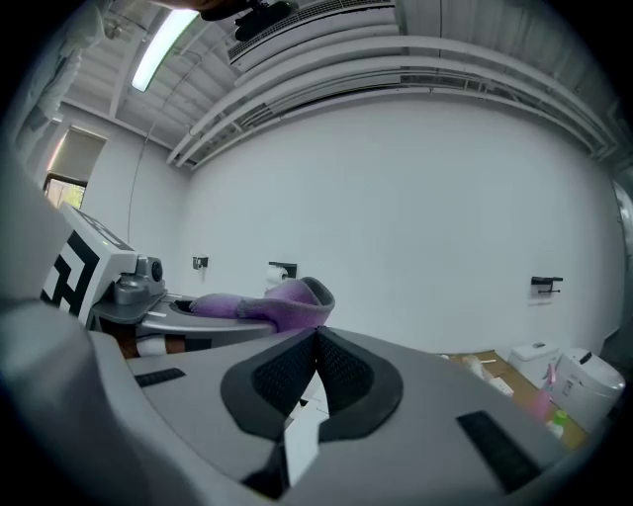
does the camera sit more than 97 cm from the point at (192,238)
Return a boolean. True
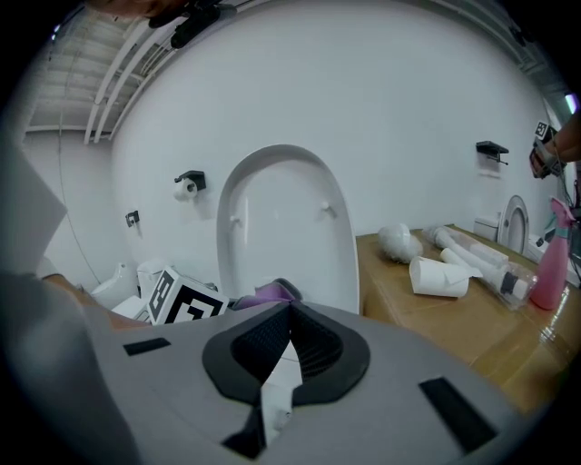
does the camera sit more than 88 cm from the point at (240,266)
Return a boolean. False
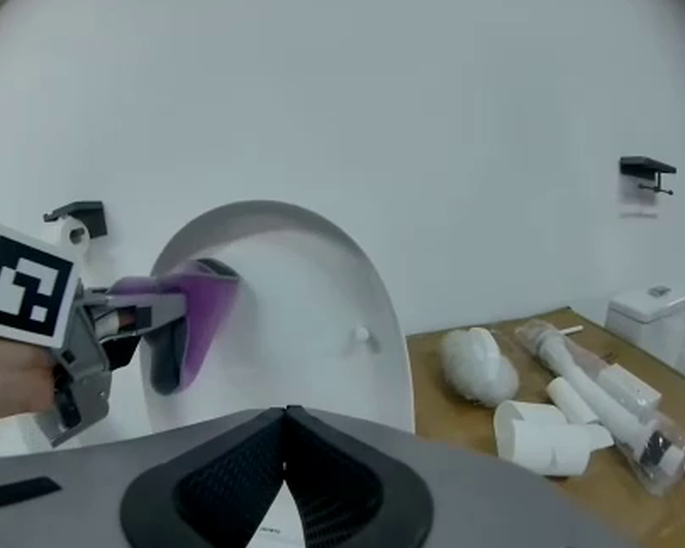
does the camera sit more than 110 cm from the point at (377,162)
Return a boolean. False
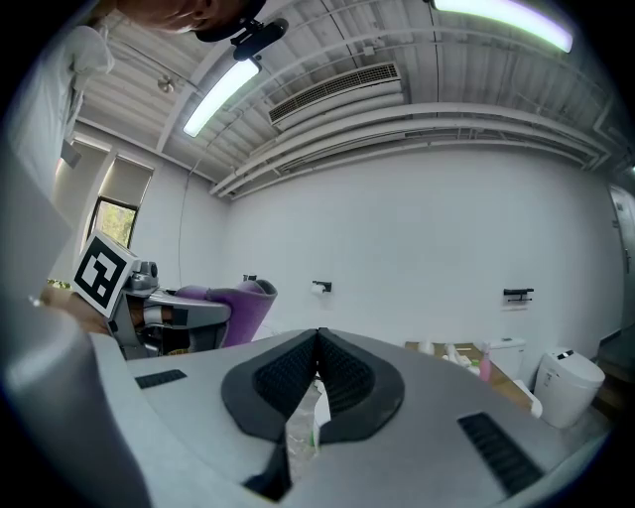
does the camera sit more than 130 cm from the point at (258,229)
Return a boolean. True
